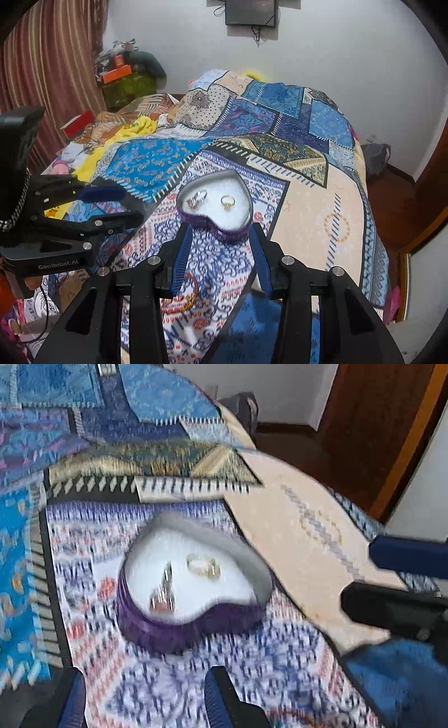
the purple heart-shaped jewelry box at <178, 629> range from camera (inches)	7
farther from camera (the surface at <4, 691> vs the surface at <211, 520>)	surface at <211, 520>
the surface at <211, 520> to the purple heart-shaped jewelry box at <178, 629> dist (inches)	6
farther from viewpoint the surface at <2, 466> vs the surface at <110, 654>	surface at <2, 466>
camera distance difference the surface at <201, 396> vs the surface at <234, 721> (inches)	26
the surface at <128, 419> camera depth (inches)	25
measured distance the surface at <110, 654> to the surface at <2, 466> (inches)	15
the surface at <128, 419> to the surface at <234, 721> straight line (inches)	25
